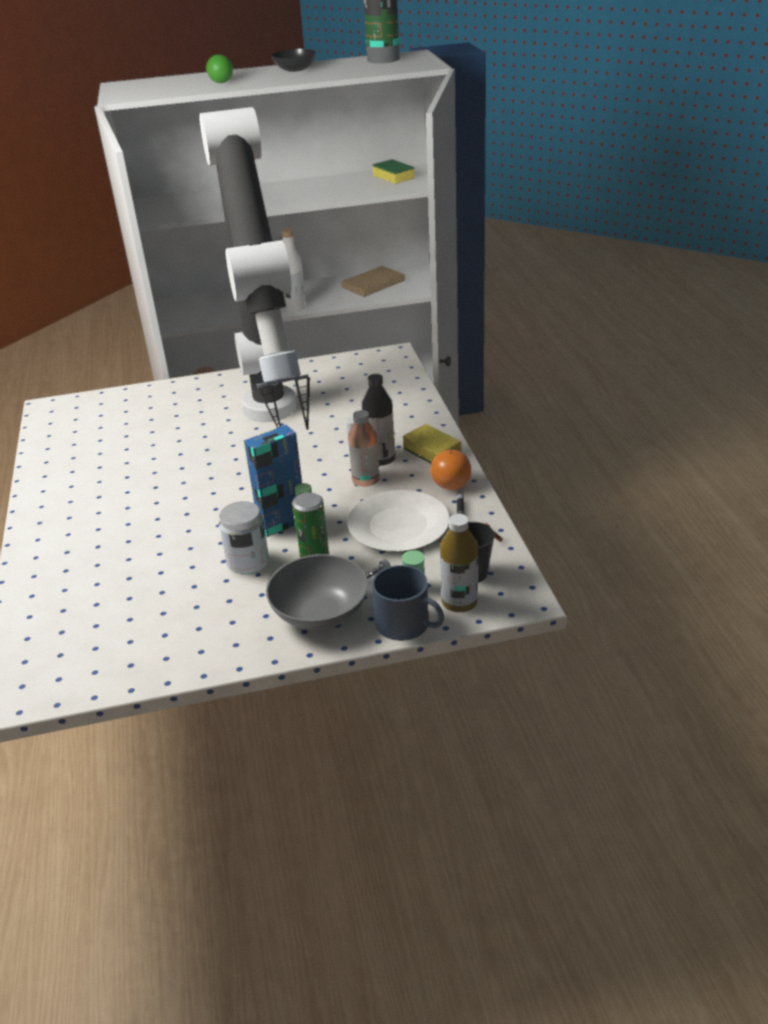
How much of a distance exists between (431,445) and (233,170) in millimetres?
643

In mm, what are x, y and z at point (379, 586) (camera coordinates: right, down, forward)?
(-7, 121, 1579)

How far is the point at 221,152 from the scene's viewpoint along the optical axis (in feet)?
5.919

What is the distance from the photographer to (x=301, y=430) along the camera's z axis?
6.903 feet

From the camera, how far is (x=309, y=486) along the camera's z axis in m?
1.747

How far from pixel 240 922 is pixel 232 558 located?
2.591 feet

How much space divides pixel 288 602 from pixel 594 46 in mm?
3759

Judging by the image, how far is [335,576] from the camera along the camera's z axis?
1659mm

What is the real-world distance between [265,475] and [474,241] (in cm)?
171.2

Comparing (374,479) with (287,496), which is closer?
(287,496)

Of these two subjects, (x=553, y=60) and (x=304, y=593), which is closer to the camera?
(x=304, y=593)

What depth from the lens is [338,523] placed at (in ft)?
5.979

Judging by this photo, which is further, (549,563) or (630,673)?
(549,563)

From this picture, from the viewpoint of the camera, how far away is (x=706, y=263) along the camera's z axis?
4.518 meters

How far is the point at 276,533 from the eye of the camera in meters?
1.807

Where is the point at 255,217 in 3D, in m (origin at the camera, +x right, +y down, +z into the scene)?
(-0.231, -0.528, 1.742)

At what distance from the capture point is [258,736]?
2345 mm
